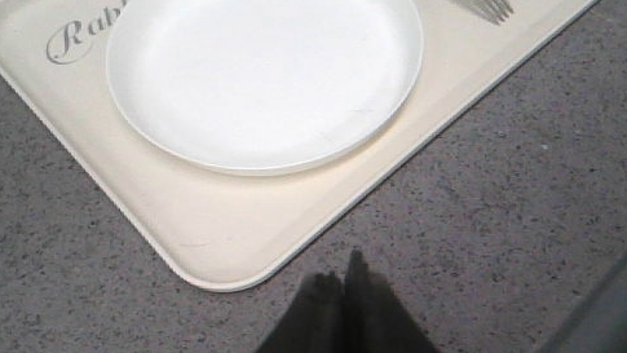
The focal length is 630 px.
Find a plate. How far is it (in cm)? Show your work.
Position in the image: (263, 54)
Edge pixels: (106, 55), (422, 55)
Size in the image = 422 - 106 = 316 px
True size ≈ 18.2 cm
Depth = focal length · true size / size in the image = 630 · 18.2 / 316 = 36.3 cm
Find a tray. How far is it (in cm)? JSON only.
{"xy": [225, 229], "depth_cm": 32.6}
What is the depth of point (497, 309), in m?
0.301
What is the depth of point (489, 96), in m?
0.372
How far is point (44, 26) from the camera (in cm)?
41.1
